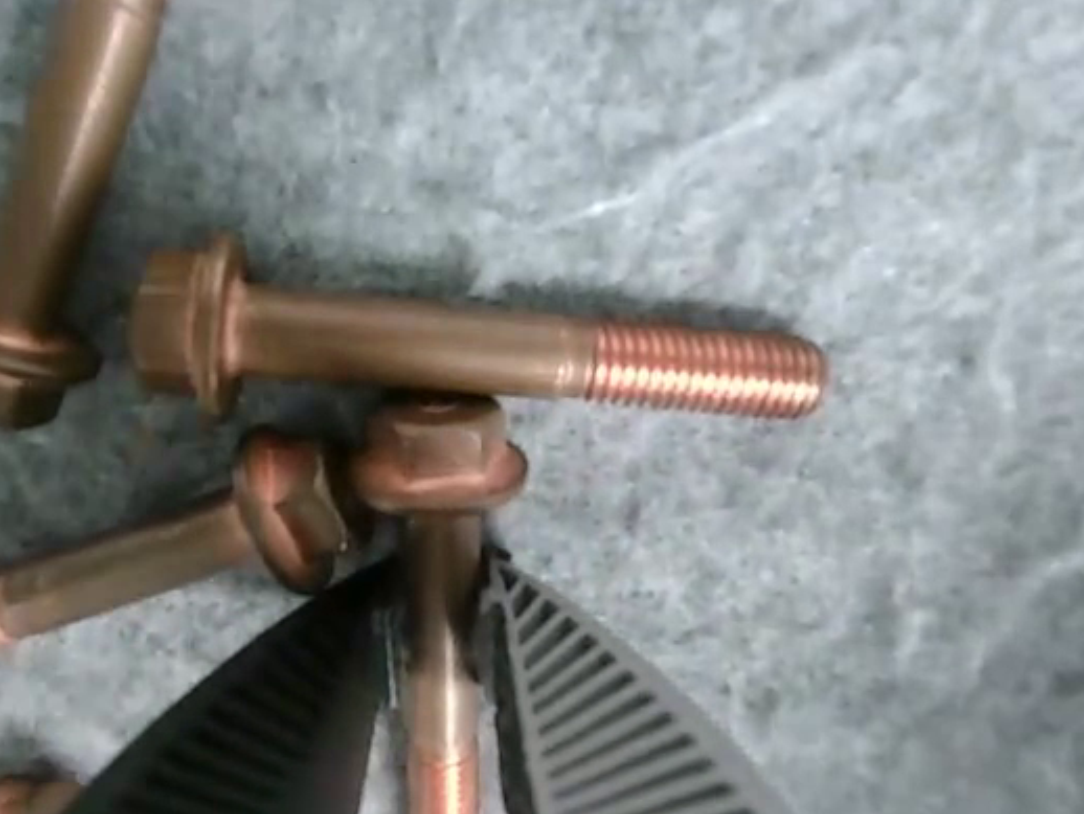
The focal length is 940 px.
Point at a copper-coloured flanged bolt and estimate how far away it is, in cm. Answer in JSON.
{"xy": [208, 327], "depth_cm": 9.4}
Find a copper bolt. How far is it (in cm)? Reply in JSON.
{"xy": [283, 515], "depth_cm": 10.6}
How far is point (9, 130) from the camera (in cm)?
10.4
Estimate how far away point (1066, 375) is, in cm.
11.0
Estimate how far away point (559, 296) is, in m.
0.109
